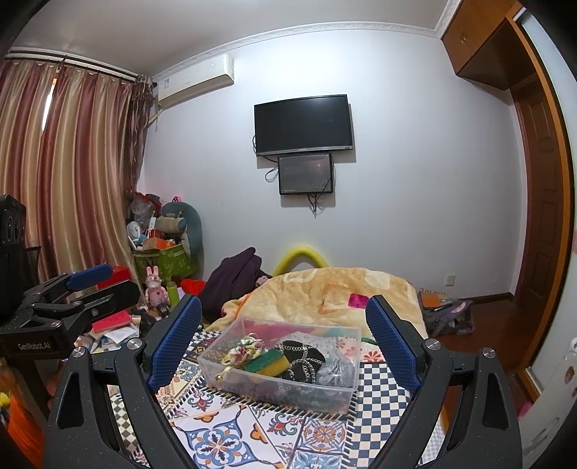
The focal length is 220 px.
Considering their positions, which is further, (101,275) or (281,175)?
(281,175)

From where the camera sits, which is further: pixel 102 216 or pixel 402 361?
pixel 102 216

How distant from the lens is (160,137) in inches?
75.62

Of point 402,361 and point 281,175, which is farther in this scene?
point 281,175

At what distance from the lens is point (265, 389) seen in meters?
0.289

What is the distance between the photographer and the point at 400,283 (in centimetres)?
86.8

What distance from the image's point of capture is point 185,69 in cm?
164.6

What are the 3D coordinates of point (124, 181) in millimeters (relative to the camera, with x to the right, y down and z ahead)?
(-1585, -581, 1780)

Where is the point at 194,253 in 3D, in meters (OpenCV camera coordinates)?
(-0.752, 0.117, 1.820)

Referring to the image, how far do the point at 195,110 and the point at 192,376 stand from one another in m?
2.152

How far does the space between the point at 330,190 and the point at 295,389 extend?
1435 millimetres

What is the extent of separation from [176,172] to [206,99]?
30.55 inches

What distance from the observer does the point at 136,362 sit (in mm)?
64

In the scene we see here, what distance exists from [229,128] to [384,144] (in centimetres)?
126.7

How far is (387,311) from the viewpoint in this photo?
0.323ft

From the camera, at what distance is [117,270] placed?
1.057 m

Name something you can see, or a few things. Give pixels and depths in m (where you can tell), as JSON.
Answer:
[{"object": "yellow blanket", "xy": [325, 292], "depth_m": 0.890}, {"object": "black chain-strap pouch", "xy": [307, 361]}, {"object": "clear plastic bin", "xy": [352, 388]}, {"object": "floral scrunchie", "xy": [247, 348], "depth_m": 0.332}]

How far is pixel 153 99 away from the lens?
1816mm
